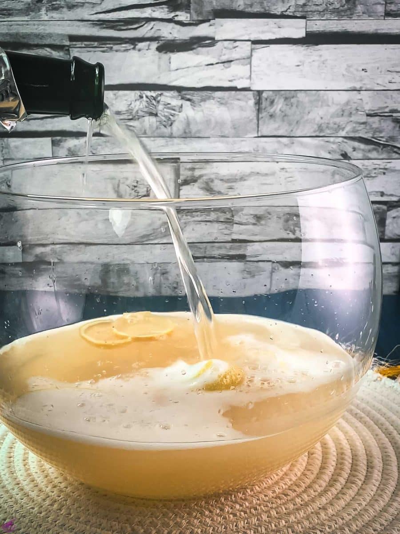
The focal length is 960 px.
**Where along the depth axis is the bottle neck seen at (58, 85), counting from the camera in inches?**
approximately 19.2 inches

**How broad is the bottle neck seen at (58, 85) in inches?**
approximately 1.1 inches

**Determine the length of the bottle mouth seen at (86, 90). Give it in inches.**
approximately 1.1 inches

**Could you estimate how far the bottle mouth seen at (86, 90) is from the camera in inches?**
approximately 19.3 inches

